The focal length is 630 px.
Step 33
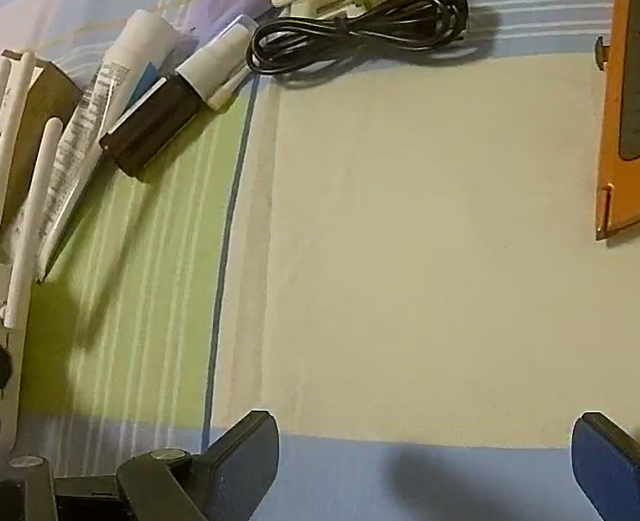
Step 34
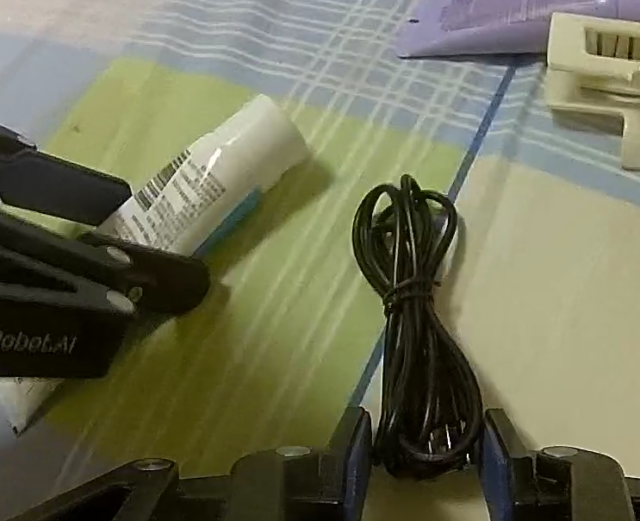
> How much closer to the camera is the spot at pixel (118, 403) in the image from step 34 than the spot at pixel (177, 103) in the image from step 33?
3.2 in.
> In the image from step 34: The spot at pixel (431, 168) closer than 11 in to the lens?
Yes.
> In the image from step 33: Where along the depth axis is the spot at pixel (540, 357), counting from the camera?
Roughly 7.3 in.
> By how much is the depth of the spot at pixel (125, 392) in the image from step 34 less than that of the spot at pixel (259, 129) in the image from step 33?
2.8 in.
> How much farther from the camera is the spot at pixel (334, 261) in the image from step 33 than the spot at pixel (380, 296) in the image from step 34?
1.5 in.
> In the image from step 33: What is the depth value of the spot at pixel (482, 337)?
Roughly 7.7 in.
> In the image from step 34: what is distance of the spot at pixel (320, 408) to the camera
Roughly 7.1 in.
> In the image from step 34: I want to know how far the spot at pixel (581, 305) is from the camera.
Roughly 7.0 in.
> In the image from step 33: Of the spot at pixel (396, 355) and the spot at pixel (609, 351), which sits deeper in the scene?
The spot at pixel (396, 355).
